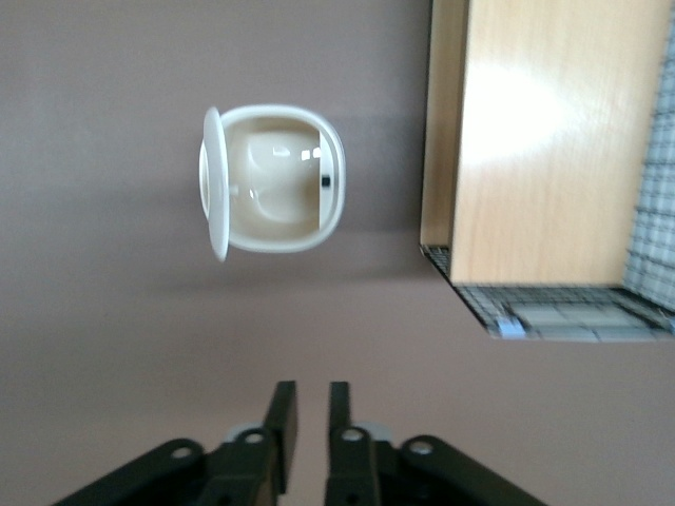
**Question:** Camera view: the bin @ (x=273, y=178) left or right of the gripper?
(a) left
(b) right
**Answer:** a

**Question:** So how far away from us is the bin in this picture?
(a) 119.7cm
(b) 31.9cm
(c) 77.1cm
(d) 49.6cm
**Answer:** d

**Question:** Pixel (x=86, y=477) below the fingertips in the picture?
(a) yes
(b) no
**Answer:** a

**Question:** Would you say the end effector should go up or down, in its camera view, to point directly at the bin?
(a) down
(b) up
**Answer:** b

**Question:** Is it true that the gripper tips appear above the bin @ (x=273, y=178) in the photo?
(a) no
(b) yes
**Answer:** a

